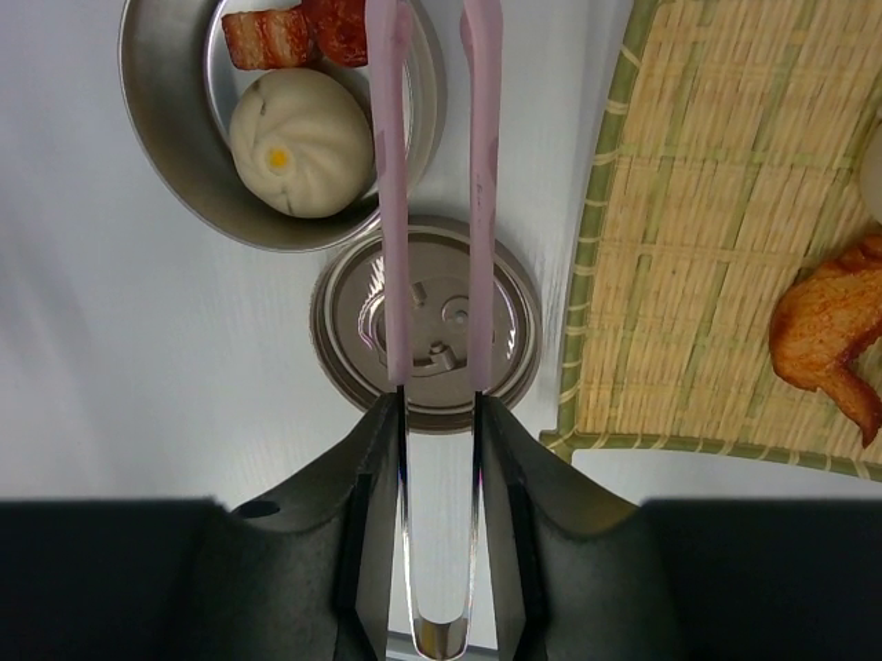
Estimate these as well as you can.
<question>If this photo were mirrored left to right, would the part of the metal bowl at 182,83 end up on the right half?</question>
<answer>yes</answer>
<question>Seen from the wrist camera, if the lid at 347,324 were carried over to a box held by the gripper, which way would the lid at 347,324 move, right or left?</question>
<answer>right</answer>
